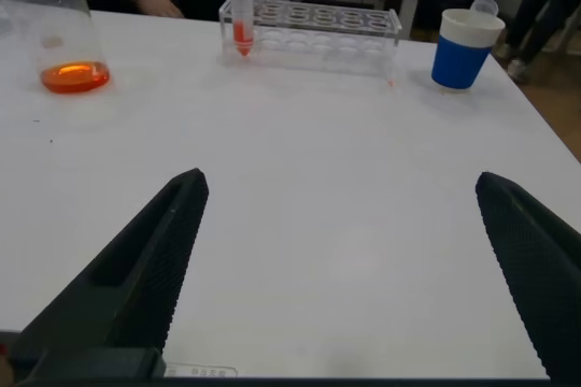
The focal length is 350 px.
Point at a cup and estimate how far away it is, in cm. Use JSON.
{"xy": [470, 27], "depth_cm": 41.8}
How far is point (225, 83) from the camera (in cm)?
46.0
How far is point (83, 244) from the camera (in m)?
0.26
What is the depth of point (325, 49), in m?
0.49
